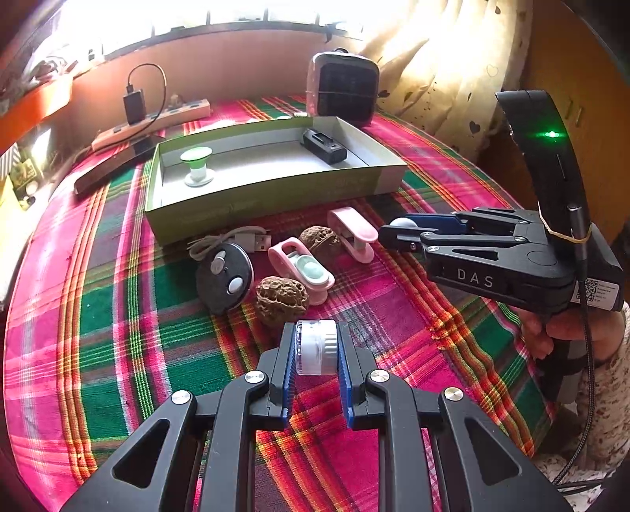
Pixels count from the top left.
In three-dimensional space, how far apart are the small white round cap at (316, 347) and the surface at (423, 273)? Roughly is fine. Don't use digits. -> One hundred twenty-one millimetres
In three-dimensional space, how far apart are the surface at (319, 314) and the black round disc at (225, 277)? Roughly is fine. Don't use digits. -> Sixty-one millimetres
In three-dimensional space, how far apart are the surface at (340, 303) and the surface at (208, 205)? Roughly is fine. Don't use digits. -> One hundred fourteen millimetres
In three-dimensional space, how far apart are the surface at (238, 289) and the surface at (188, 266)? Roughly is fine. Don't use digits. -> Fifty-seven millimetres
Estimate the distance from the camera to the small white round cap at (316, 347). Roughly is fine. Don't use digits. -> Ninety-nine millimetres
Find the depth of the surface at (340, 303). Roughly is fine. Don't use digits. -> One hundred fifty-four millimetres
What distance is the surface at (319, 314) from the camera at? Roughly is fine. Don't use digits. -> One hundred forty-seven millimetres
